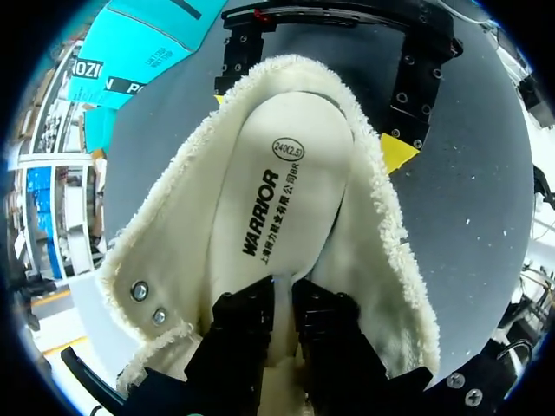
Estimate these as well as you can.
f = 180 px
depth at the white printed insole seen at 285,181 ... 0.09 m
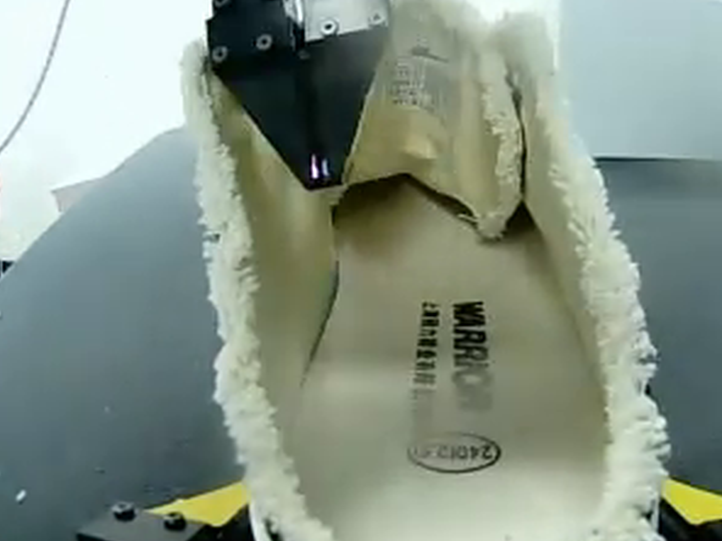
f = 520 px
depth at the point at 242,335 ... 0.09 m
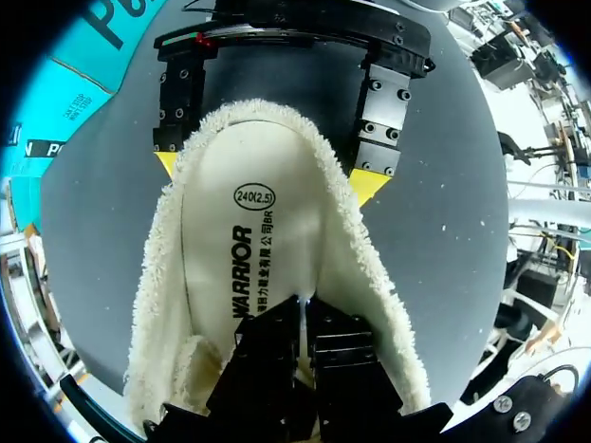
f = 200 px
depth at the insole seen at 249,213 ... 0.09 m
